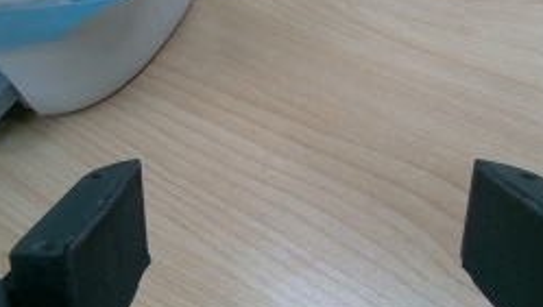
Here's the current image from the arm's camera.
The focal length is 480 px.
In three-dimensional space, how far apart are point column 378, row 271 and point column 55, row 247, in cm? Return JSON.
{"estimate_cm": 13.5}

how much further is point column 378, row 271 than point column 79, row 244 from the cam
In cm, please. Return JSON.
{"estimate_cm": 10.9}

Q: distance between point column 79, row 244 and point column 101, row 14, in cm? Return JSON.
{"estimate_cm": 19.0}

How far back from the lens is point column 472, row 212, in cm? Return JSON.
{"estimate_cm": 10.2}

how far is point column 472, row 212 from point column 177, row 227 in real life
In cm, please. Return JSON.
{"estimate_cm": 13.3}

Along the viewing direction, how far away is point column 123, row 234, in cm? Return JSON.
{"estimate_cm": 8.7}

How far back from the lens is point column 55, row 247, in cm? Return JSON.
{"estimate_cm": 6.7}

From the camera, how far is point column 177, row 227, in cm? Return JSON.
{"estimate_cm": 20.3}

